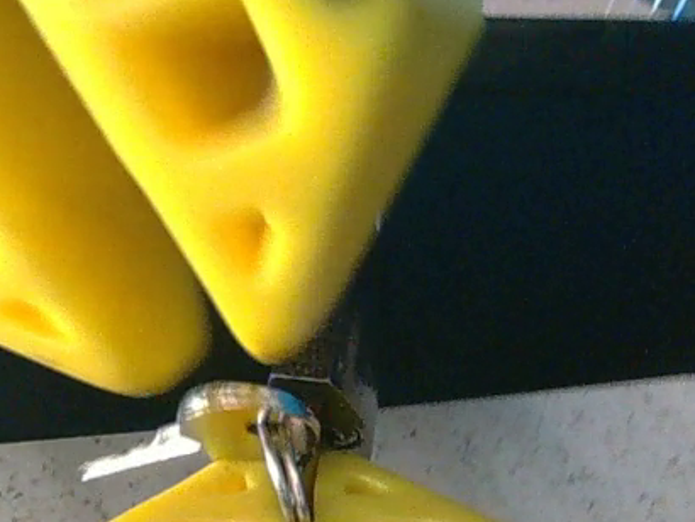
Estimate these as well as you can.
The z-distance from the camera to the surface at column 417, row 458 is 25.7 cm.
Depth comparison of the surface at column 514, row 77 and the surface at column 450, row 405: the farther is the surface at column 450, row 405.
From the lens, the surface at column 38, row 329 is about 6.7 cm away.
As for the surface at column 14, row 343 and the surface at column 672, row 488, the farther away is the surface at column 672, row 488.
